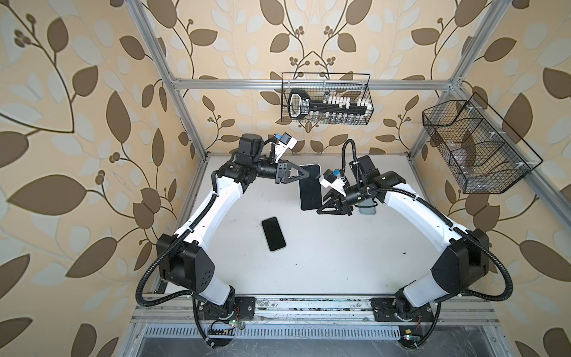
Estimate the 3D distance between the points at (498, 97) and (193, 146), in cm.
131.9
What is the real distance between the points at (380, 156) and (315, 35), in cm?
71.8
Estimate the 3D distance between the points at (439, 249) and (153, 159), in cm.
96.2
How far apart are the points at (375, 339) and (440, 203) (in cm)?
67.7
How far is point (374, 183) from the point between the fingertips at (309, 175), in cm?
19.1
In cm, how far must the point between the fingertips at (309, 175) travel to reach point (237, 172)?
21.8
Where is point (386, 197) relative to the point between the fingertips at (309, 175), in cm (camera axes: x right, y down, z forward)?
19.3, 5.8, -10.1
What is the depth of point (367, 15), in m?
0.76
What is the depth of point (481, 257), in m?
0.45
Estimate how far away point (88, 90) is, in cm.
59.8
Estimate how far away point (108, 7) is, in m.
0.66
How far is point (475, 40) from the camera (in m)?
0.80
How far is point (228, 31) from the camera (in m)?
0.80
